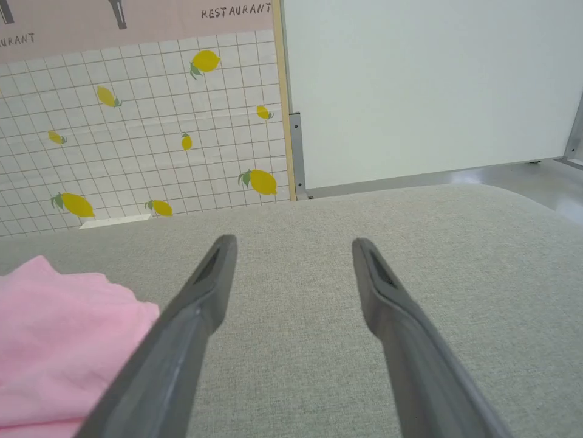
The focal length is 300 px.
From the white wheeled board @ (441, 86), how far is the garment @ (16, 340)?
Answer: 1.223 m
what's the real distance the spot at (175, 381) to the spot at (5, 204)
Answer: 1.203 m
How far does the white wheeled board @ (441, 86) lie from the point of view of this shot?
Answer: 1.033 m
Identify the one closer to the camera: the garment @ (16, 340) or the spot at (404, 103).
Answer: the garment @ (16, 340)
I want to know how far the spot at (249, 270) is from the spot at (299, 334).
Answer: 0.095 m
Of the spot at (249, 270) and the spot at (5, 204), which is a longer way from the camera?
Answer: the spot at (5, 204)
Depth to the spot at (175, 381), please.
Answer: 0.063 m
